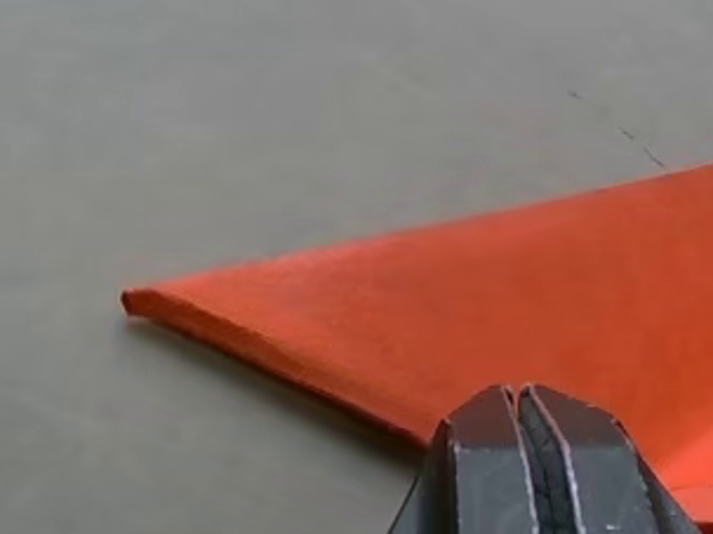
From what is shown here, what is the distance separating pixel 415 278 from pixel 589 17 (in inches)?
3.09

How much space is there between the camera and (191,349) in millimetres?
103

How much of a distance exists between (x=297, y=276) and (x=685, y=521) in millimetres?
57

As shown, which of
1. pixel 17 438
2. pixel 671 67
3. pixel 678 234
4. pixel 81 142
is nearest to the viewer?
pixel 17 438

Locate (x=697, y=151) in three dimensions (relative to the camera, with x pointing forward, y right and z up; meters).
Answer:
(0.161, 0.060, 0.020)

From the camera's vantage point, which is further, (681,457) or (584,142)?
(584,142)

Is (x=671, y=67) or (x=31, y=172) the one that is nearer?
(x=31, y=172)

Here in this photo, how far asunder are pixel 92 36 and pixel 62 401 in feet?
0.164

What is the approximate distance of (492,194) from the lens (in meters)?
0.133

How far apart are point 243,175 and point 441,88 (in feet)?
0.128

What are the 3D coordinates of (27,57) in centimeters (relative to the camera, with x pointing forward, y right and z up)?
(11.5, -3.9, 2.4)

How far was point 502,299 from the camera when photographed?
12.1 centimetres

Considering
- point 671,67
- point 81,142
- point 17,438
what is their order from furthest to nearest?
point 671,67
point 81,142
point 17,438

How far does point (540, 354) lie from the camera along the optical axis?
0.387 feet

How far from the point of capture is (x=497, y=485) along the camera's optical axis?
0.072 m

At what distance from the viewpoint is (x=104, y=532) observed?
0.088 metres

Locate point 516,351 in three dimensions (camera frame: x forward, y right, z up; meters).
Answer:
(0.117, 0.020, -0.011)

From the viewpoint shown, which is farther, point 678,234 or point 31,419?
point 678,234

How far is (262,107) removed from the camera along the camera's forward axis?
125mm

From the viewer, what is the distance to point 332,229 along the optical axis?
4.67 inches

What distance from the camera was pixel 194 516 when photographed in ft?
0.301

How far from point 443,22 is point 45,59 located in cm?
6.4

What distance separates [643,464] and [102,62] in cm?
8.2
